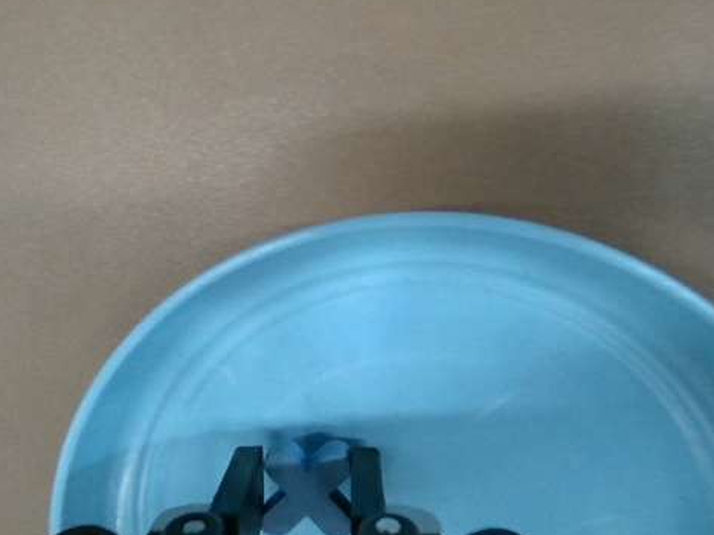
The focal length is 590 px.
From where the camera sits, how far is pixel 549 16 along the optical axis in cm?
14.4

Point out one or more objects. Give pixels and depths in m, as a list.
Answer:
- blue plate [534, 366]: 0.153 m

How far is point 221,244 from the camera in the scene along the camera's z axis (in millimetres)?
162

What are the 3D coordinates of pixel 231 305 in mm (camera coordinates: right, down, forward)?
(-32, 10, 149)

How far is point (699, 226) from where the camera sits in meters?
0.148

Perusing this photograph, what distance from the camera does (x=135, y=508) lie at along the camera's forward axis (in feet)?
0.549

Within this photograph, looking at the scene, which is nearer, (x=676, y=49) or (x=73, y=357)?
(x=676, y=49)

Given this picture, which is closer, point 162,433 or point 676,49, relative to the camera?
point 676,49

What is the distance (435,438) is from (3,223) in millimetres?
138

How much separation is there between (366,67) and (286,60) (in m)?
0.021

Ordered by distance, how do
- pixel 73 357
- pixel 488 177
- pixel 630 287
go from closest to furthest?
pixel 630 287 < pixel 488 177 < pixel 73 357

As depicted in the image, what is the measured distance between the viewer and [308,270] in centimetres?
14.6

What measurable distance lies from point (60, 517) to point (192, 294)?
7.4 centimetres

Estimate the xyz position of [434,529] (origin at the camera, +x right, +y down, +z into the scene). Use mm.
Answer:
(20, 70, 155)

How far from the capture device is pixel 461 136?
0.151 m

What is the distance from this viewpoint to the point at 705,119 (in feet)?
0.472

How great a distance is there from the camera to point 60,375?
0.575 ft

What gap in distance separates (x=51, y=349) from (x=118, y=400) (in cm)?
3.9
